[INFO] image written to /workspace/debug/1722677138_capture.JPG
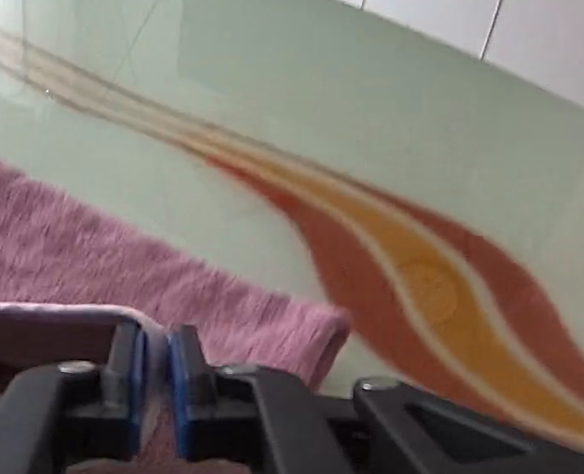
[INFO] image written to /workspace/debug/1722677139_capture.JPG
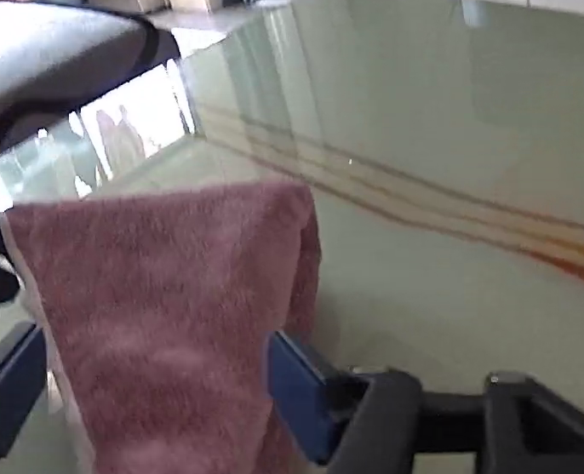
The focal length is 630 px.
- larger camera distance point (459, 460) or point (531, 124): point (531, 124)
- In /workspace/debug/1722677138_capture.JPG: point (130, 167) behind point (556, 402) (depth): 6.5 centimeters
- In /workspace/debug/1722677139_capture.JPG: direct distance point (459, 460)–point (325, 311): 11.8 centimeters
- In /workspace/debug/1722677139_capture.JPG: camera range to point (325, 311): 33.7 centimeters
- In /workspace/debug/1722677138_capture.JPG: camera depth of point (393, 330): 31.8 centimeters
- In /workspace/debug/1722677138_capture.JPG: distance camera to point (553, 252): 39.4 centimeters
